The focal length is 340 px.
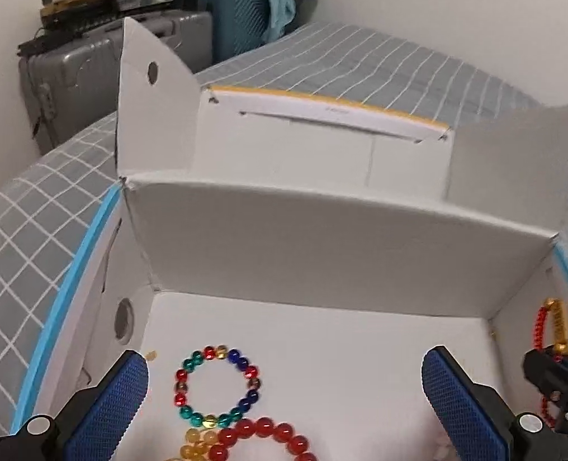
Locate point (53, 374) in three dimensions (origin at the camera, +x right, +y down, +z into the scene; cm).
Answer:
(-10.9, 6.5, 12.4)

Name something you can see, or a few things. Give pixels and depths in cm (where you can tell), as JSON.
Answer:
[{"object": "yellow bead bracelet", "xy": [192, 453]}, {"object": "white cardboard box", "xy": [342, 241], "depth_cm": 23.6}, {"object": "multicoloured bead bracelet", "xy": [217, 386]}]

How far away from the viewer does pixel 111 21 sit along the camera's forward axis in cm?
61.5

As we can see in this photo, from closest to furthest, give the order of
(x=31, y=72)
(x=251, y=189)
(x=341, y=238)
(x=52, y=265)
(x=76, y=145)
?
(x=251, y=189) < (x=341, y=238) < (x=52, y=265) < (x=76, y=145) < (x=31, y=72)

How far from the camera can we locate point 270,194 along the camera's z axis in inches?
8.32

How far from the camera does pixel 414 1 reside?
3.004 feet

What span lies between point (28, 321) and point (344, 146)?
40.9 centimetres

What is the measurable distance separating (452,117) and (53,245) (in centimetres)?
81.4

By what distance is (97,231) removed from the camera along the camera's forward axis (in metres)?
0.17

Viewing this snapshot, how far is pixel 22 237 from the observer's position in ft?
0.98

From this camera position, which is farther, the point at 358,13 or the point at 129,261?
the point at 358,13

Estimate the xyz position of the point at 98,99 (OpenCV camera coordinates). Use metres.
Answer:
(-0.368, -0.270, 0.582)

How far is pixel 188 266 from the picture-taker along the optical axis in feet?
0.86

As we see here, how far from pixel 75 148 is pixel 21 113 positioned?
435 mm

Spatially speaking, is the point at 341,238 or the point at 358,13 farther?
the point at 358,13

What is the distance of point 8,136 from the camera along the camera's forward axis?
0.62m

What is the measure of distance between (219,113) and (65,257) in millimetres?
254

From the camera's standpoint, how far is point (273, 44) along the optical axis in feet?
3.00
